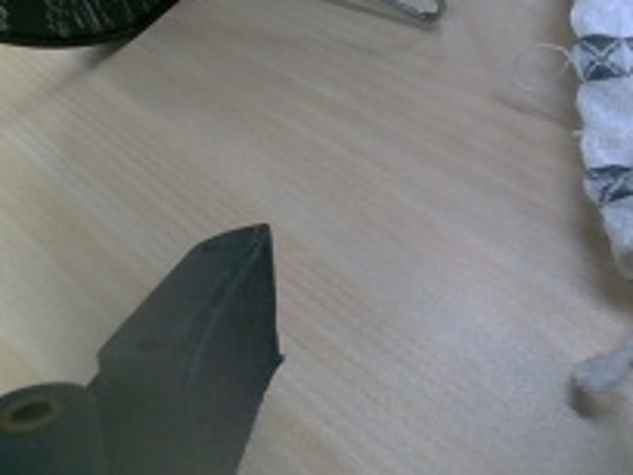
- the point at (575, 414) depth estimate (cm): 13
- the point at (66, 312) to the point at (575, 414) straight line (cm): 11
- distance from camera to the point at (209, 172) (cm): 17
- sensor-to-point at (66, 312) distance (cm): 16
